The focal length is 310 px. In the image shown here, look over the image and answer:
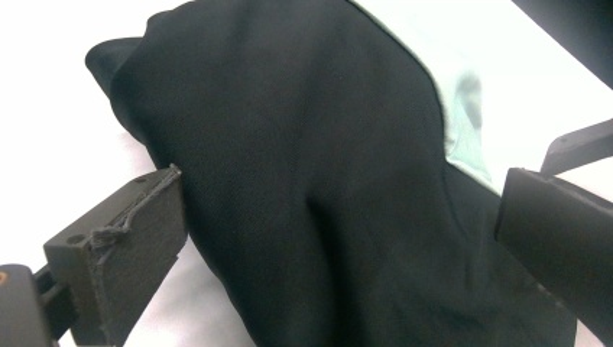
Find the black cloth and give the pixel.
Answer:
(311, 180)

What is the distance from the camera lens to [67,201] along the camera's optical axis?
0.131 meters

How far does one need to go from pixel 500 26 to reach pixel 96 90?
1.380 ft

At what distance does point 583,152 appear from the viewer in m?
0.160

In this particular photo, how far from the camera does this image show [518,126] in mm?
284

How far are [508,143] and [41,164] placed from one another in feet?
1.050

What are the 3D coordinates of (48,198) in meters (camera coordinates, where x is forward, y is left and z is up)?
(0.129, 0.107, -0.011)

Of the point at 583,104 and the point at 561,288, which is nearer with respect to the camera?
the point at 561,288

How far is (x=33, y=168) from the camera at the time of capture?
13.3cm

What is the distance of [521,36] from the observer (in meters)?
0.374

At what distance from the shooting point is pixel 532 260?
0.274ft

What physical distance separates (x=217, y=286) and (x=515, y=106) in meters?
0.313

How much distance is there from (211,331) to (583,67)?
513mm

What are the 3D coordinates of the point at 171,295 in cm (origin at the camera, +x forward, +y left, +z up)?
(12.8, 5.5, -5.0)

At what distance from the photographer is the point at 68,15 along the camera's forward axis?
0.581 feet

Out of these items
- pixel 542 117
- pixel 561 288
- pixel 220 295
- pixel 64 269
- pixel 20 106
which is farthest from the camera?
pixel 542 117

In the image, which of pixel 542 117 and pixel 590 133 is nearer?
pixel 590 133

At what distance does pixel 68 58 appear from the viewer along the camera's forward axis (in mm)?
164
